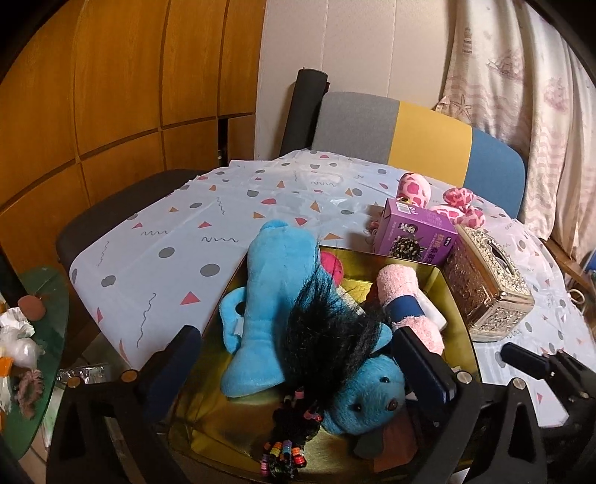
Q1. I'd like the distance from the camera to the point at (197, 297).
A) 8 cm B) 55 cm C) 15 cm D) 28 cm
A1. D)

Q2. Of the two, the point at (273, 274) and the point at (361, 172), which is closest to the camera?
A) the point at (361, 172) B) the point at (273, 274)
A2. B)

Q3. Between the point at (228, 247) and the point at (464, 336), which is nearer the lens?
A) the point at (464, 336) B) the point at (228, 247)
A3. A)

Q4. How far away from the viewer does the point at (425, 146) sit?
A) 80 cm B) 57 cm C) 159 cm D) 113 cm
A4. A)

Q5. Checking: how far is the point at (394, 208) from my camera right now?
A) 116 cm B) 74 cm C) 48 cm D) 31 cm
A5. D)

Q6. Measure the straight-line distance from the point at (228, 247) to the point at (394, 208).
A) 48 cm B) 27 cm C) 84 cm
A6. B)

